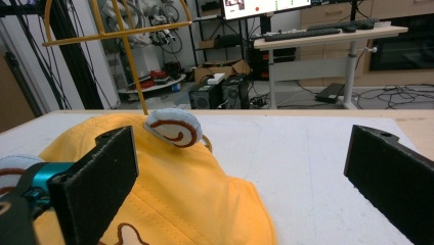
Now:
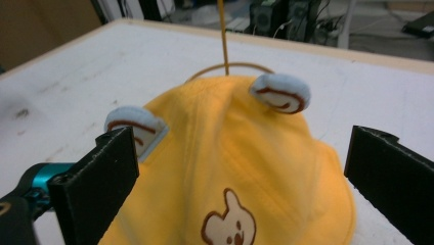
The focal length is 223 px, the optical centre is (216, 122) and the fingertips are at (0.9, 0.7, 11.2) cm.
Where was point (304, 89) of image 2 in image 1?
[189, 116]
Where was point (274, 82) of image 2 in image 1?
[162, 113]
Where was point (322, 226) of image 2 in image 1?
out of view
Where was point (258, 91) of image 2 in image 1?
[151, 125]
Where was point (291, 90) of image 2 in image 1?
[177, 118]
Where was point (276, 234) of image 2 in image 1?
out of view
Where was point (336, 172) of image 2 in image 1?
[255, 202]
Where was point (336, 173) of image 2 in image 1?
[255, 203]
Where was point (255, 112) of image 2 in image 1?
[158, 150]
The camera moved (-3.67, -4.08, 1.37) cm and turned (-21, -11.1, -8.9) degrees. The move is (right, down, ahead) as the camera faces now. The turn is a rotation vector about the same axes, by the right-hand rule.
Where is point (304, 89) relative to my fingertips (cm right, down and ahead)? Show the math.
Same point in image 1: (189, 116)
Lens distortion: small
Without the rotation = (189, 116) rotated by (21, 11.1, 8.9) degrees = (240, 29)
Disparity in x = 240 - 304 = -64 px
Pixels from centre = 240 - 216 = 24 px
Depth = (focal length × move right - pixels from centre × move ahead) / disparity = (223 × (-3.67) - 24 × 1.37) / (-64) = (-818.41 - 32.88) / (-64) = -851.29 / (-64) = 13.3 cm
Right of the camera = (x - centre x) × depth / focal length = (304 - 216) × 13.3 / 223 = 5.2 cm
Down from the camera = (y - centre y) × depth / focal length = (89 - 122) × 13.3 / 223 = -2.0 cm
Offset = (right, down, depth) - fingertips = (5.2, -2.0, 13.3) - (0.9, 0.7, 11.2) = (4.3, -2.7, 2.1) cm
Is that point where the fingertips would close? no
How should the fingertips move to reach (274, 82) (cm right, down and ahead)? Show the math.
Same point in image 1: (162, 113)
Lens distortion: small
Without the rotation = (162, 113) rotated by (21, 11.1, 8.9) degrees = (213, 22)
Disparity in x = 213 - 274 = -61 px
Pixels from centre = 213 - 216 = -3 px
Depth = (focal length × move right - pixels from centre × move ahead) / disparity = (223 × (-3.67) - (-3) × 1.37) / (-61) = (-818.41 - (-4.11)) / (-61) = -814.3 / (-61) = 13.3 cm
Right of the camera = (x - centre x) × depth / focal length = (274 - 216) × 13.3 / 223 = 3.5 cm
Down from the camera = (y - centre y) × depth / focal length = (82 - 122) × 13.3 / 223 = -2.4 cm
Offset = (right, down, depth) - fingertips = (3.5, -2.4, 13.3) - (0.9, 0.7, 11.2) = (2.6, -3.1, 2.1) cm
Is that point where the fingertips would close? no
